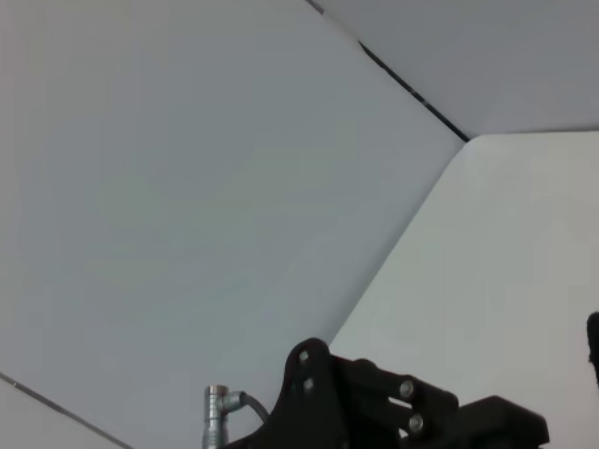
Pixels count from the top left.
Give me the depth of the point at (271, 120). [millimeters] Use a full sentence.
Along the camera's viewing axis, the point at (271, 120) is 719 mm out.
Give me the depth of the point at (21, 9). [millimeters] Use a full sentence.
Along the camera's viewing axis, the point at (21, 9) is 617 mm out.
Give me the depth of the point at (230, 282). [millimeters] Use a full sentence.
Along the camera's viewing axis, the point at (230, 282) is 718 mm out.
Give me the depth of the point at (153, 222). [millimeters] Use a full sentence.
Along the camera's viewing axis, the point at (153, 222) is 681 mm out.
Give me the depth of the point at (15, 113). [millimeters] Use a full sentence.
Along the camera's viewing axis, the point at (15, 113) is 623 mm out.
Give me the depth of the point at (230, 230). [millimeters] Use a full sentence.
Along the camera's viewing axis, the point at (230, 230) is 713 mm out.
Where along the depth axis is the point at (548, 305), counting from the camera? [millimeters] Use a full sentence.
The point at (548, 305) has a depth from the camera of 549 mm.
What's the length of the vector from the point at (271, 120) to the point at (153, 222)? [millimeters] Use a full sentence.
A straight line from the point at (271, 120) to the point at (153, 222) would be 142 mm long.
